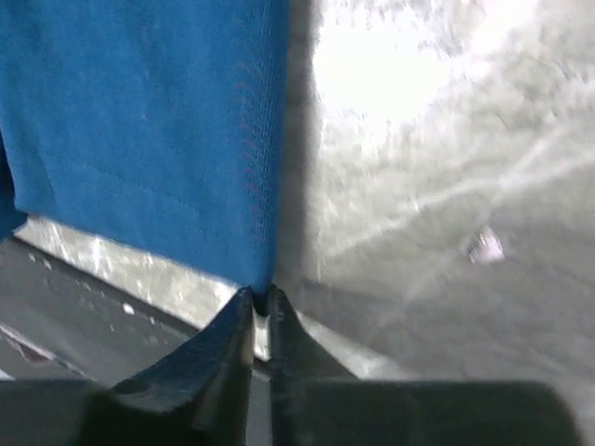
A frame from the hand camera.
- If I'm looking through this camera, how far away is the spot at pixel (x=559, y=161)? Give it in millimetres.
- Looks like 98 millimetres.
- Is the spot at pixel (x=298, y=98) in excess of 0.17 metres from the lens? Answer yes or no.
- no
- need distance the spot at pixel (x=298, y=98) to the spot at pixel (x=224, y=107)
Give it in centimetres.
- Looks like 1.9 centimetres.
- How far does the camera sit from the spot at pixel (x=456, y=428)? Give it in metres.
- The camera is 0.032 metres from the spot at pixel (x=456, y=428).
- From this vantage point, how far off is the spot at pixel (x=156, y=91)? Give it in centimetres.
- Close to 13.2 centimetres.
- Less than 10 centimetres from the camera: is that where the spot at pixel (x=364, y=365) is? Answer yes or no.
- no
